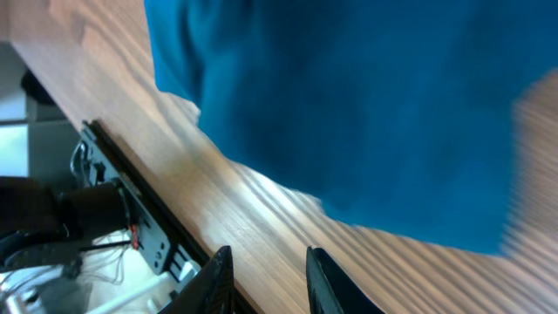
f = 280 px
**Estimate the distance from the camera to the surface at (298, 115). Answer in millimeters. Format: JSON**
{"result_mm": 209}

**Between the surface at (234, 79) and the surface at (119, 78), how much farther out is the latter (millimeters)? Format: JSON**
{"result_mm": 132}

**Please tell me the depth of the surface at (520, 54) as seen from the camera. Answer in millimeters. Format: JSON**
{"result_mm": 135}

**What's the z-distance of the surface at (513, 58) from the camera (millimeters)? Format: JSON**
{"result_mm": 136}

